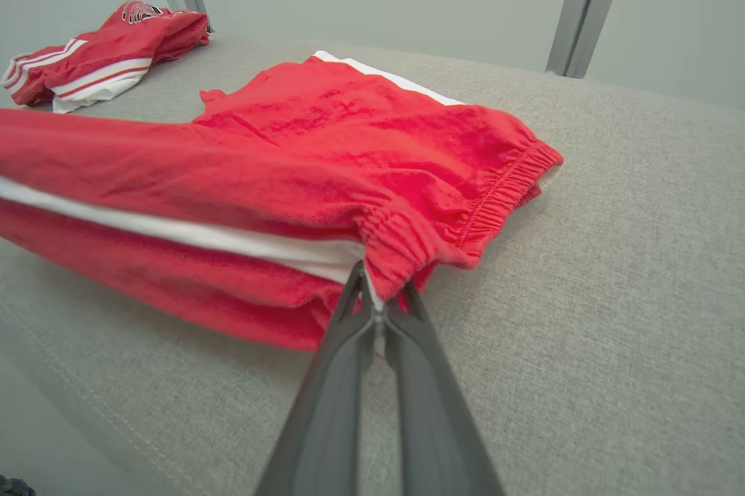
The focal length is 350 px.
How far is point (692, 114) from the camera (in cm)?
30.2
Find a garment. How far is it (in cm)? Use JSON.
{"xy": [77, 74], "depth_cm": 37.4}
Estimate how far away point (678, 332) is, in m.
0.165
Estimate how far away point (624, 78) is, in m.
0.614
